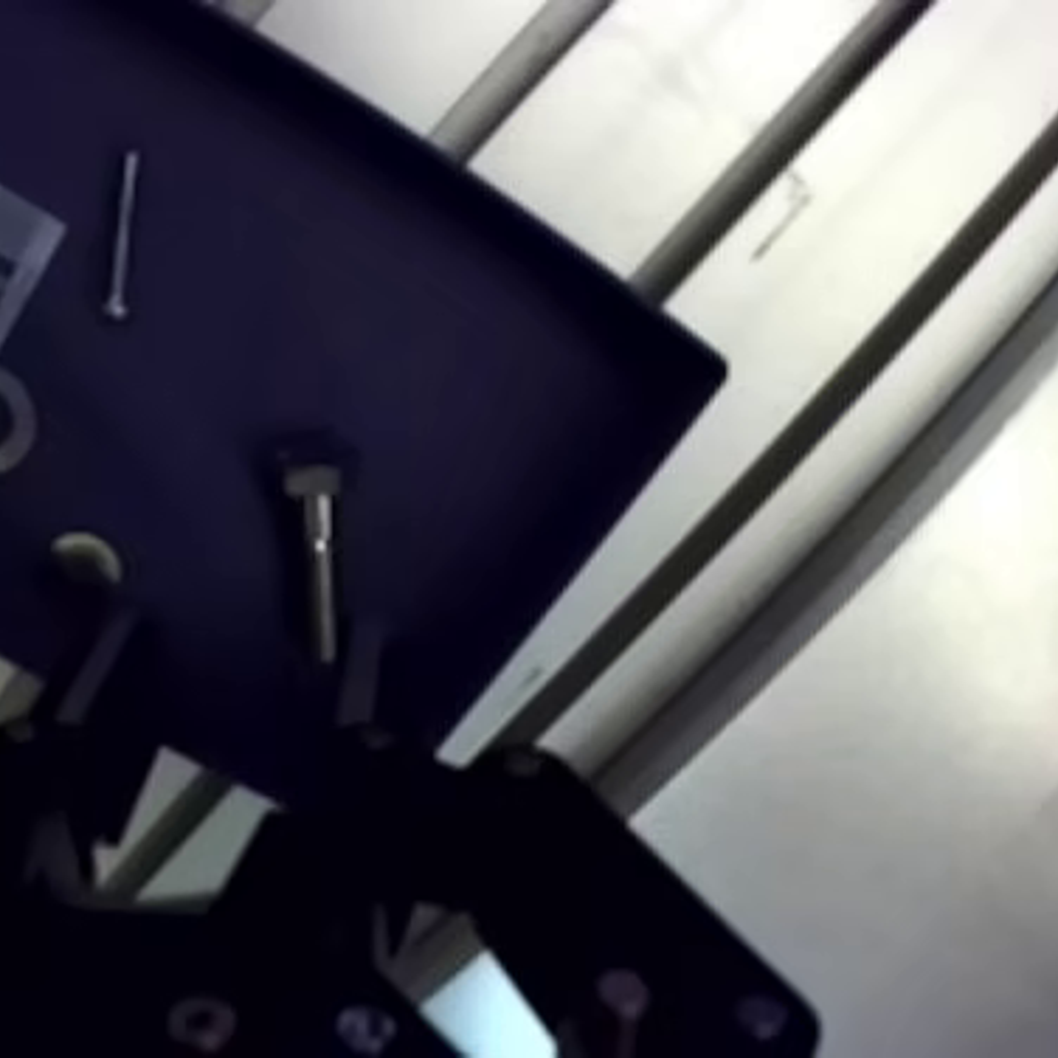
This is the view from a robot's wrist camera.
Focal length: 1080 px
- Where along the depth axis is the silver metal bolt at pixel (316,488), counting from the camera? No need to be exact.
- 20 centimetres.
